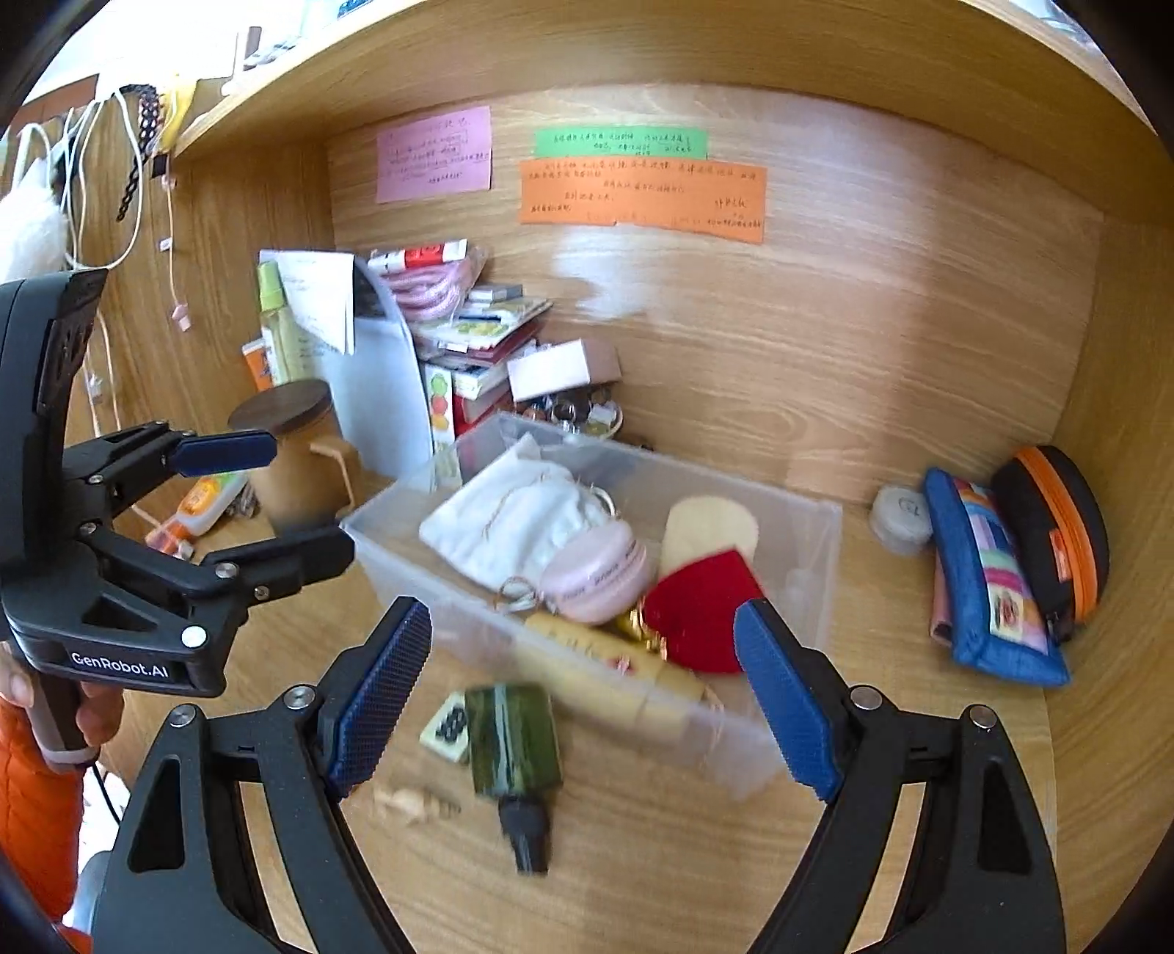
If the green bottle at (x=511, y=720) were pushed to the white cloth pouch, would it move closer to the viewer or farther from the viewer? Answer in JSON. -> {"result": "farther"}
Toward the green bottle in the image: is the white cloth pouch moved up or down? Answer in JSON. -> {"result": "down"}
At a 1 inch opening, is the pink round case at (x=596, y=577) narrow enough for the gripper fingers? Answer in JSON. -> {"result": false}
What displacement of the white cloth pouch at (x=523, y=508), in camera-frame left/right, up/down and forward/back, would make it coincide with the pink round case at (x=596, y=577)? In inches, please. Positive means left and down and forward. Answer in JSON. -> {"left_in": -1.8, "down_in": 1.3, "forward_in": -2.4}
